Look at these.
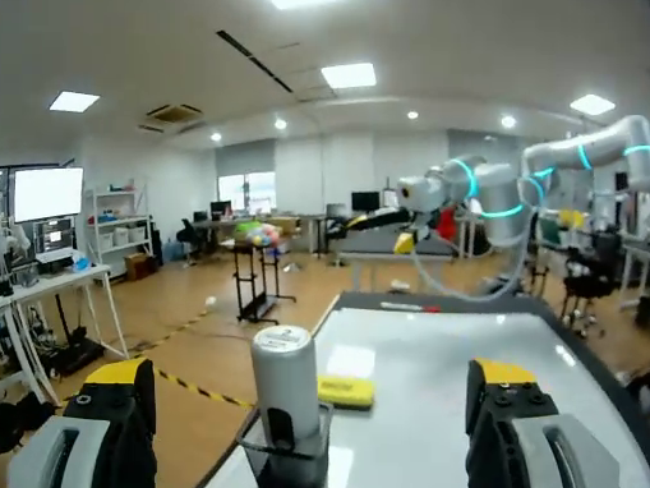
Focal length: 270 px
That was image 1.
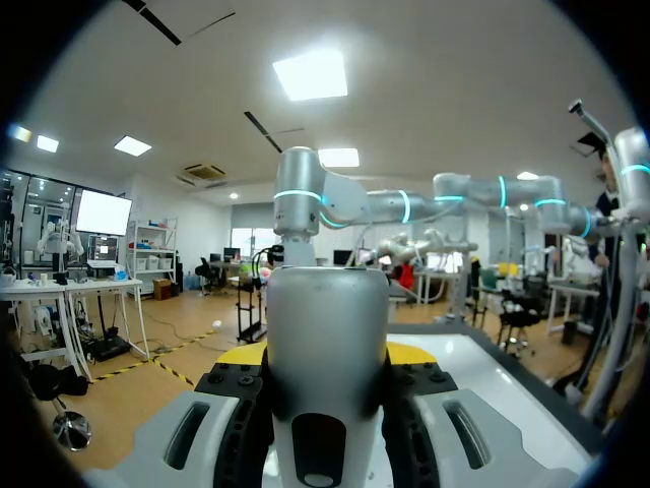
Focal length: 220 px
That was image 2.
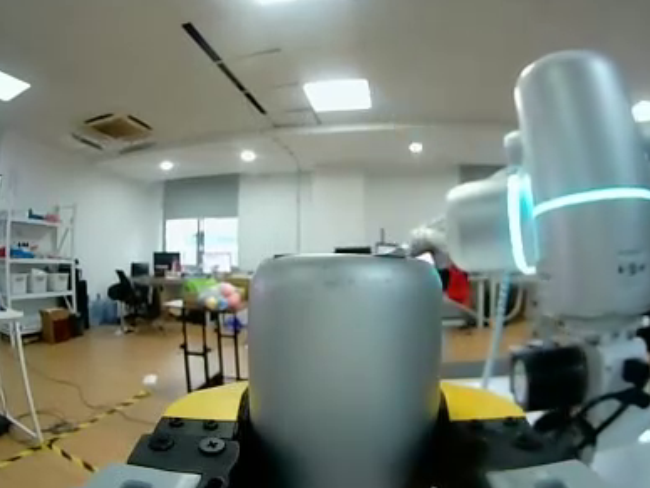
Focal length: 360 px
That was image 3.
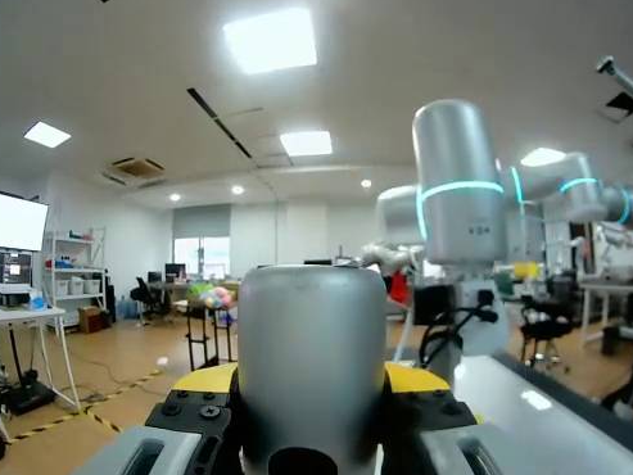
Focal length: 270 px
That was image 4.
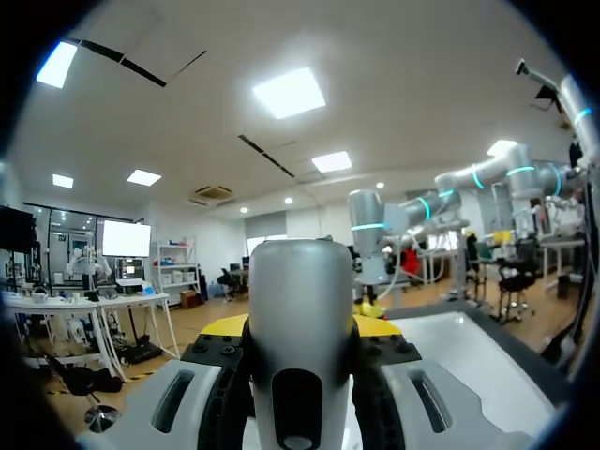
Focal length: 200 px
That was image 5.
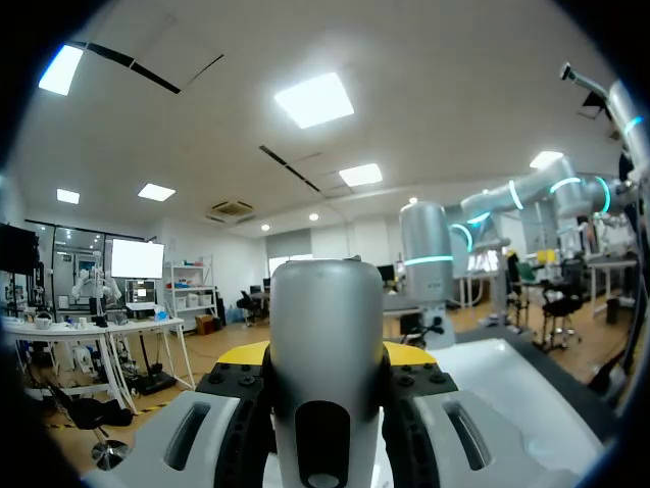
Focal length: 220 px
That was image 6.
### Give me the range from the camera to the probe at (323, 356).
approximately 7 centimeters

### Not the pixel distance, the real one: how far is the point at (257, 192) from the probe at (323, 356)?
approximately 389 centimeters

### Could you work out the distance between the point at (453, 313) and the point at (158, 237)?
approximately 652 centimeters

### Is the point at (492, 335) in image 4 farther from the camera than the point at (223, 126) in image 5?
no

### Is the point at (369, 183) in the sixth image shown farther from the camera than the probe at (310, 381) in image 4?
yes

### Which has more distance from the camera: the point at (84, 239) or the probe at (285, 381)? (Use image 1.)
the point at (84, 239)

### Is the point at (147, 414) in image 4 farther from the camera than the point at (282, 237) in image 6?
no

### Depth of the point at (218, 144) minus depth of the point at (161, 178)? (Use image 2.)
approximately -81 centimeters

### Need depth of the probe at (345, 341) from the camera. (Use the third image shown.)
approximately 7 centimeters

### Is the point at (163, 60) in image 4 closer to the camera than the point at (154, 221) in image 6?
yes

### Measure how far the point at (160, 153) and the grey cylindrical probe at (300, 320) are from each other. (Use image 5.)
approximately 321 centimeters

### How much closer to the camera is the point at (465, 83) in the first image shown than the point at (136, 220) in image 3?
254 centimeters

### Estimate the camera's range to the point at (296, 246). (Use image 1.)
approximately 537 centimeters

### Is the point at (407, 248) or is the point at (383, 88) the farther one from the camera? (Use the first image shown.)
the point at (383, 88)

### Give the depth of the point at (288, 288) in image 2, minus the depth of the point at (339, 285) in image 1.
-341 centimeters

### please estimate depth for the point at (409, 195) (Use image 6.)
approximately 411 centimeters

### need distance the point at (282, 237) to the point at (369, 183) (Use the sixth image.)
approximately 301 centimeters

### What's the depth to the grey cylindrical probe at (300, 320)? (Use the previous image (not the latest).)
approximately 7 centimeters

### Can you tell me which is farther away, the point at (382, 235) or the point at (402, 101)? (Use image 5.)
the point at (402, 101)

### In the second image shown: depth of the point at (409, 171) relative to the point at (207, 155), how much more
approximately 65 centimeters

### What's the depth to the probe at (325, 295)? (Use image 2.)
approximately 7 centimeters

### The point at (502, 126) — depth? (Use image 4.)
approximately 252 centimeters

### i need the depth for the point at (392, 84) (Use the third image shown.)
approximately 305 centimeters

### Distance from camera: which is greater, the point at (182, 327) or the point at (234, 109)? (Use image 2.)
the point at (182, 327)

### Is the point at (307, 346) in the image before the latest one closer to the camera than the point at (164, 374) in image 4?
yes

